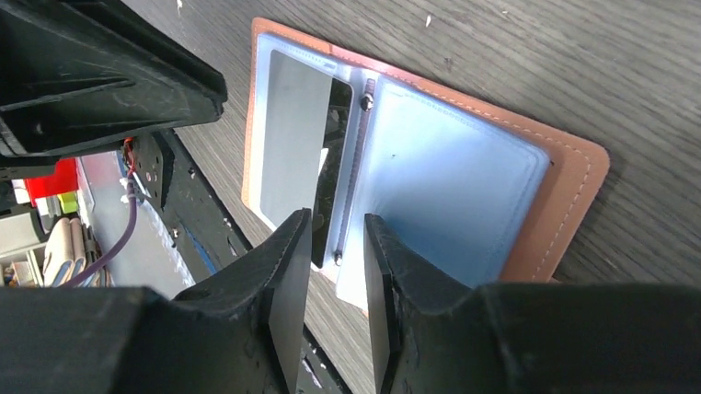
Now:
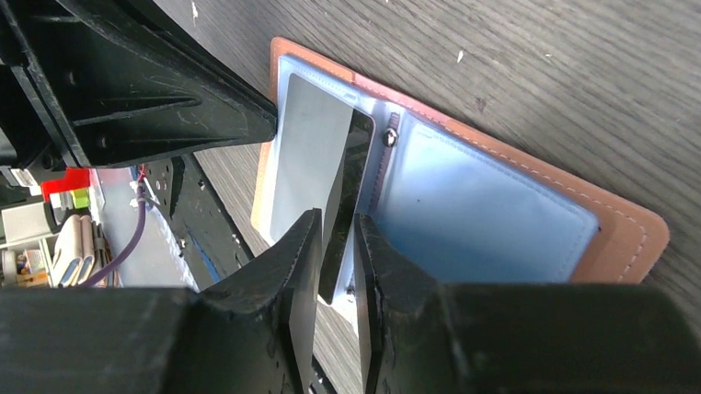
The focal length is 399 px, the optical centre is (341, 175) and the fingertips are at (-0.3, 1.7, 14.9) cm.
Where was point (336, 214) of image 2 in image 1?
[321, 180]
